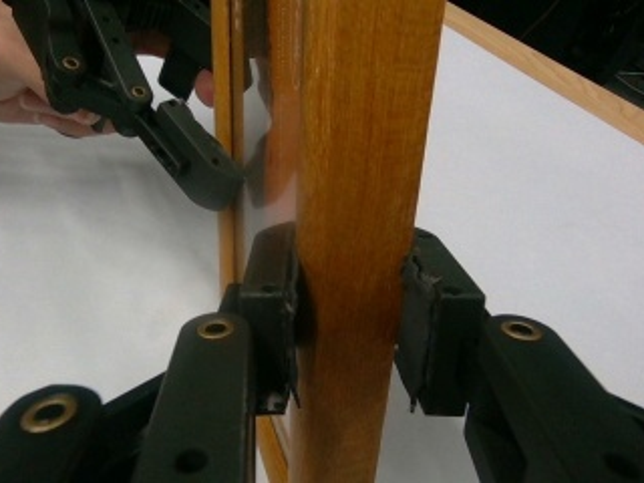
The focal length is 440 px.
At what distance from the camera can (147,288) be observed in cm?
23.1

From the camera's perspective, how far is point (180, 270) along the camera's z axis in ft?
0.791

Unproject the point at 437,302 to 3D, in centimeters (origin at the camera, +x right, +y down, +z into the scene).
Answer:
(1.9, 1.0, 7.4)

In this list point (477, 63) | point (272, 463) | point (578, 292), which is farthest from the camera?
point (477, 63)

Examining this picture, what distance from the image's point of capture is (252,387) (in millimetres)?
62

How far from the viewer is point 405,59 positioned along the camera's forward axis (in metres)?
0.071

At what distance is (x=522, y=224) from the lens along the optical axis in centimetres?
28.5

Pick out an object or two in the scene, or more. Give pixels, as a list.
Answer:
- framed mirror [357,151]

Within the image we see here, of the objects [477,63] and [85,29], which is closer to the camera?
[85,29]

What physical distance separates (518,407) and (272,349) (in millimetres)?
38

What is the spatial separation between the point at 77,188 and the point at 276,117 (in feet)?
0.765

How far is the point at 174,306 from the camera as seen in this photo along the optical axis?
22.6 cm

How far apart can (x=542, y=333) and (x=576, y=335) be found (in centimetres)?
19.5

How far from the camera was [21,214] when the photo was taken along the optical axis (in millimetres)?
256

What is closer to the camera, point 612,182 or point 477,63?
point 612,182

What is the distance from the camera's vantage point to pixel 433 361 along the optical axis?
0.254ft

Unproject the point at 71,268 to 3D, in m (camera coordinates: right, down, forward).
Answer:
(-0.139, 0.015, 0.235)

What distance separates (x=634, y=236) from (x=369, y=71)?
11.38 inches
